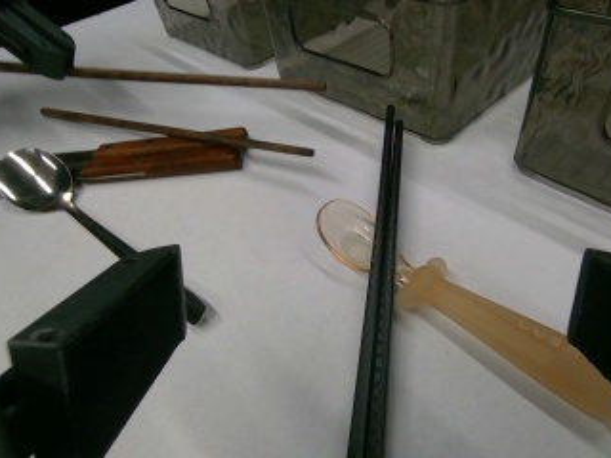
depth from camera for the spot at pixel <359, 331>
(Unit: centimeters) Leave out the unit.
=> 15.8
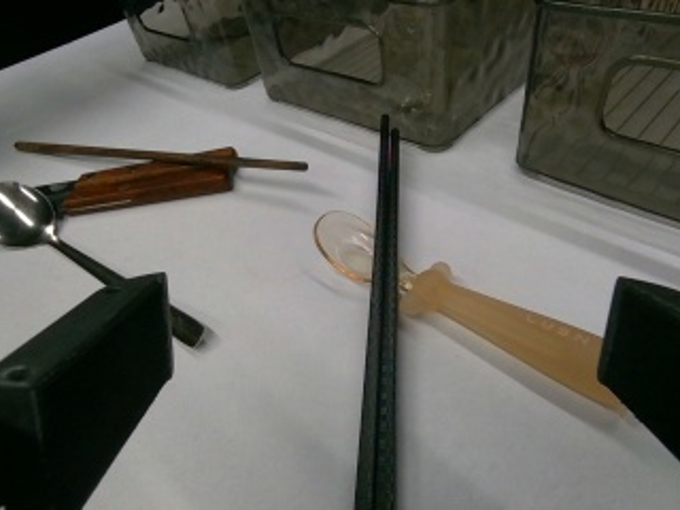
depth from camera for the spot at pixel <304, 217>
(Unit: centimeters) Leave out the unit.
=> 22.8
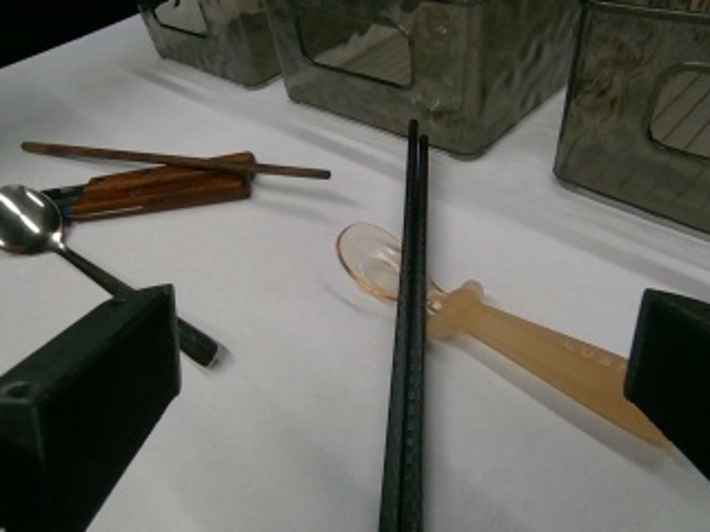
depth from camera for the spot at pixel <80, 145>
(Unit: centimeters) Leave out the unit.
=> 32.9
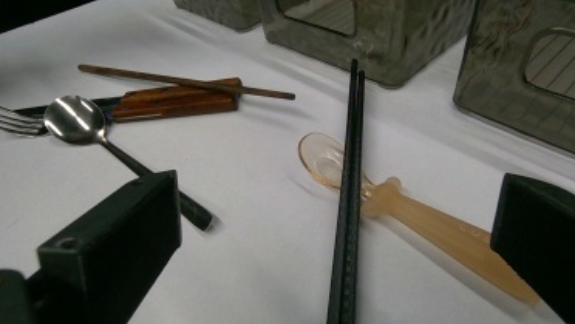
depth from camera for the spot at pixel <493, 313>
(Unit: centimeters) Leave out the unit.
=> 12.7
